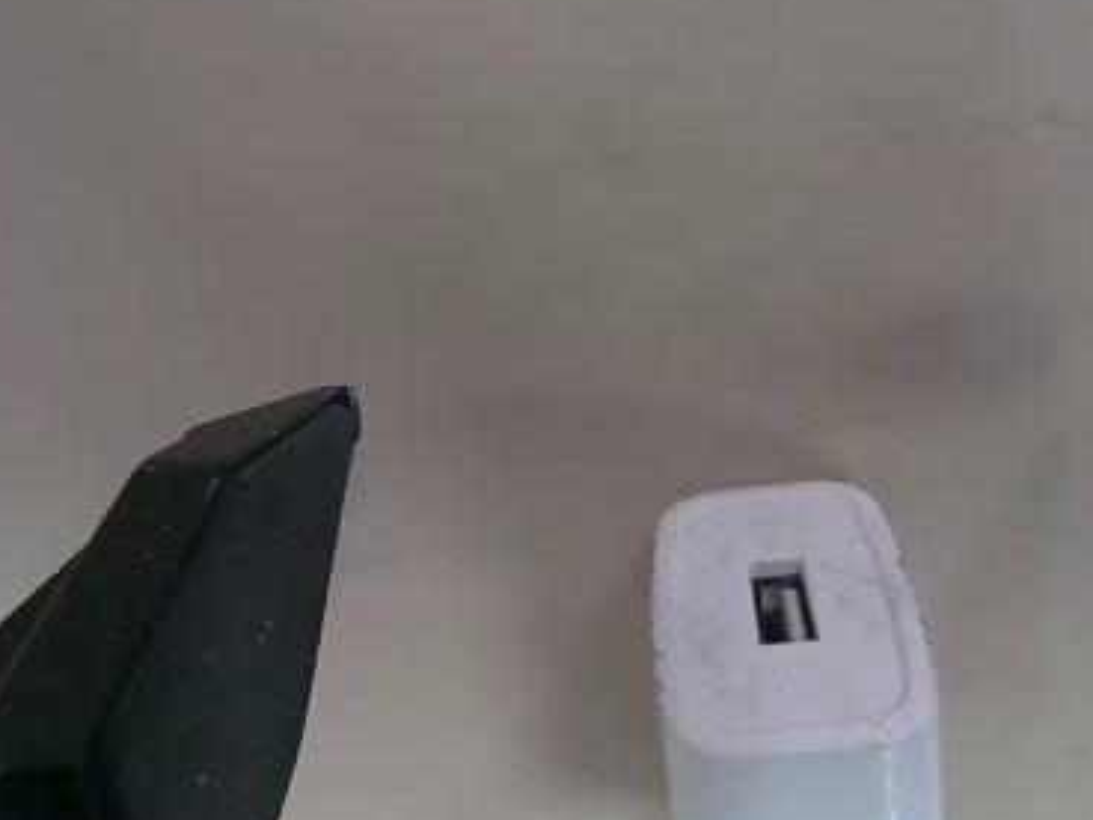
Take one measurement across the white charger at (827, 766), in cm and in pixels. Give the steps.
Actual size: about 2.1 cm
Edge pixels: (669, 776), (939, 760)
Apparent size = sqrt((939 - 669)^2 + (776 - 760)^2) = 270 px
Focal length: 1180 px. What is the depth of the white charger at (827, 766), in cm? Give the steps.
Distance from the camera = focal length * actual size / apparent size = 1180 * 2.1 / 270 = 9.2 cm
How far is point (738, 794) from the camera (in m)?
0.092
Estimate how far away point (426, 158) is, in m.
0.097
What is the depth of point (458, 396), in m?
0.107
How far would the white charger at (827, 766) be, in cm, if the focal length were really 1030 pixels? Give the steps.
Distance from the camera = focal length * actual size / apparent size = 1030 * 2.1 / 270 = 8.0 cm
